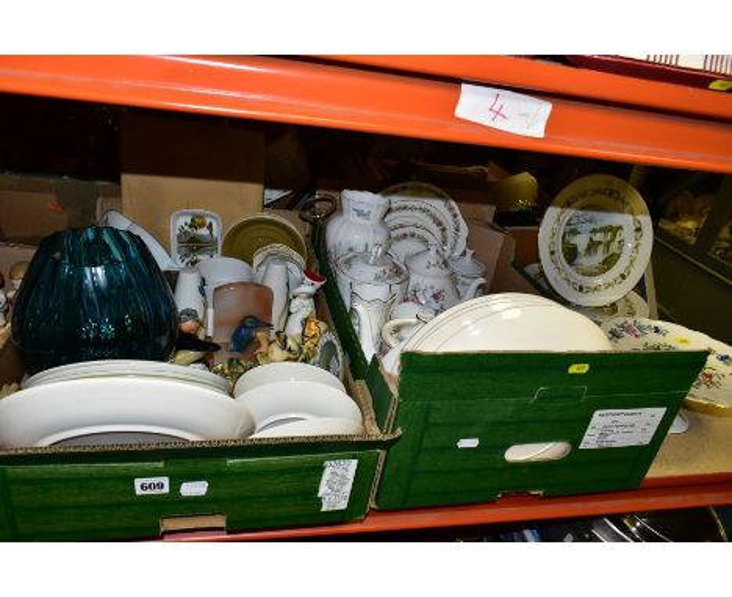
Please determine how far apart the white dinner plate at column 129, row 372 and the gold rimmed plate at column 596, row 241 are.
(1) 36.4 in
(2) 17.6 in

1

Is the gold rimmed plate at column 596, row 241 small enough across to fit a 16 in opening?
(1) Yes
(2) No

1

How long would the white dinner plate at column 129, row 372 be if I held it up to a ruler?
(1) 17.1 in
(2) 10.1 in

2

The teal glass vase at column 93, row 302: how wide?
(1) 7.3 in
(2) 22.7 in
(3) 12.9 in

1

